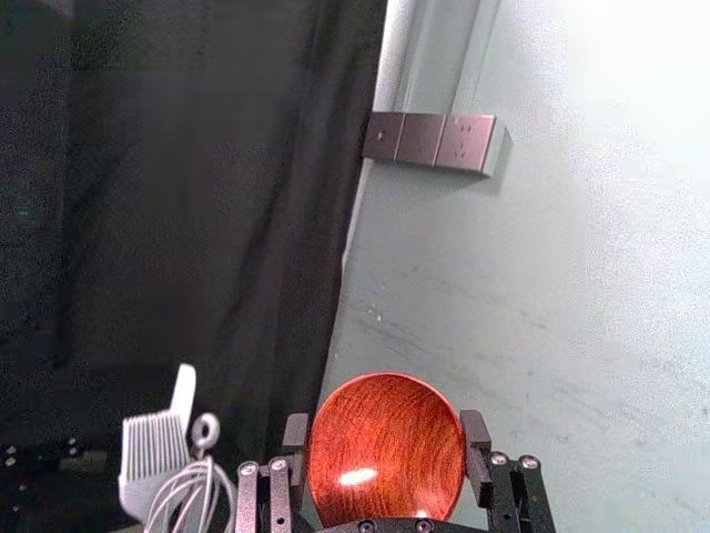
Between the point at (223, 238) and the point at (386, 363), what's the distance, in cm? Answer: 39.3 centimetres
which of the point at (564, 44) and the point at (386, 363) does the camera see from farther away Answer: The point at (386, 363)
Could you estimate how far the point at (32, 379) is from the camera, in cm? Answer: 68.7 centimetres
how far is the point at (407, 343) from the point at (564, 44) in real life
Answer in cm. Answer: 54.6 centimetres
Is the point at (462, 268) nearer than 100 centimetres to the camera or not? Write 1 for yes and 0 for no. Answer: 1
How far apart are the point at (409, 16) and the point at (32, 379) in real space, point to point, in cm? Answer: 90.9 centimetres
